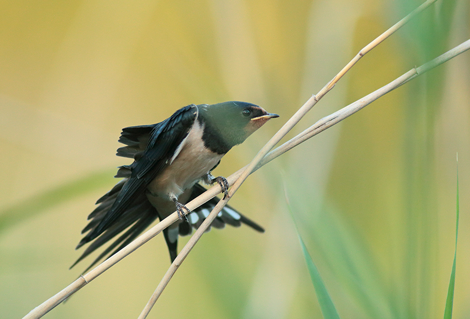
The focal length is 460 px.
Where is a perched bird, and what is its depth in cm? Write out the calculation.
Position in the image: (170, 175)
Opposite edges: (70, 267), (249, 103)
Size in pixels = sqrt((249 - 70)^2 + (267 - 103)^2) = 243 px
Actual size: about 12.5 cm
Depth = focal length * actual size / size in pixels = 460 * 12.5 / 243 = 23.7 cm
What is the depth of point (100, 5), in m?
0.30
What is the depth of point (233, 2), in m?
0.26
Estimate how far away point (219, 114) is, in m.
0.23
